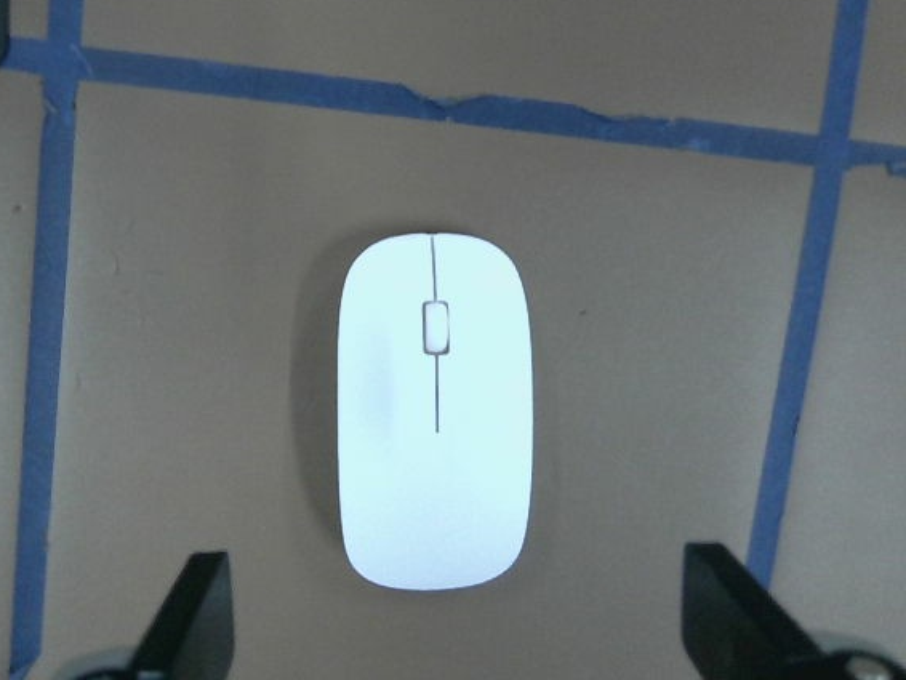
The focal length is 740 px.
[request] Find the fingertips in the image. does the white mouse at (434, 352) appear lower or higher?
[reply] higher
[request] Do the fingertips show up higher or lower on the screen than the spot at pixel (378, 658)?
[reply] higher
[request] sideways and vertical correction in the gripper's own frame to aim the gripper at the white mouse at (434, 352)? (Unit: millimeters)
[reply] left: 1, up: 34
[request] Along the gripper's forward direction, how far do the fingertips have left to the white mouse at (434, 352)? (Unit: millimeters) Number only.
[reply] 65
